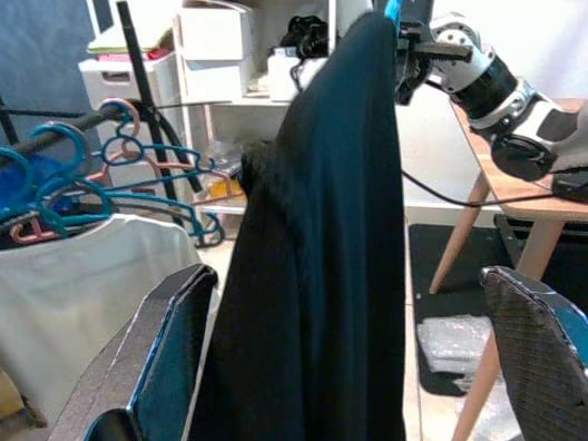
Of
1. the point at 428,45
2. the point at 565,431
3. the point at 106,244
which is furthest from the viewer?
the point at 106,244

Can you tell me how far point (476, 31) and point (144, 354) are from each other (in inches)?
17.38

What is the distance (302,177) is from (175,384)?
1.83 inches

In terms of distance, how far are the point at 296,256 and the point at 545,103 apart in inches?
17.20

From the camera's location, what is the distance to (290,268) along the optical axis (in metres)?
0.092

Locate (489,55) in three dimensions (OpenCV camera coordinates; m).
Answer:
(0.188, -0.159, 0.427)

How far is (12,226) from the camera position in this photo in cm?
47.2

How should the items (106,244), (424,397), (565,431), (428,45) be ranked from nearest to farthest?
1. (565,431)
2. (428,45)
3. (106,244)
4. (424,397)

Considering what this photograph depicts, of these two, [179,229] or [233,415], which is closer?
[233,415]

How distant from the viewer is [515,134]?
0.443 meters

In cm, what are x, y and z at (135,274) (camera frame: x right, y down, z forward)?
(-19.1, 6.5, 55.9)

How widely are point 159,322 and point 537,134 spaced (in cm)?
45.2

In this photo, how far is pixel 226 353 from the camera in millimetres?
89

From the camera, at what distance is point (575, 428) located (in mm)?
68

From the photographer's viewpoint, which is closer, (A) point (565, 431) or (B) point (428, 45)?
(A) point (565, 431)

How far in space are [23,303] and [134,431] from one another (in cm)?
49.3

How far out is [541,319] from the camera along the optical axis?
0.081 metres

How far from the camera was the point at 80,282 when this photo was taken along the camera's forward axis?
525mm

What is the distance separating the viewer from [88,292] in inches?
21.03

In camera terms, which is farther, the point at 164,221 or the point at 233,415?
the point at 164,221

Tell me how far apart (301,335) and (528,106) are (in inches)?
16.97

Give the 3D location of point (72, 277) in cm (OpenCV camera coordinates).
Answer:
(-24.4, 6.3, 51.5)

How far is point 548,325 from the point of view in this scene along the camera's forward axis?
0.079 metres
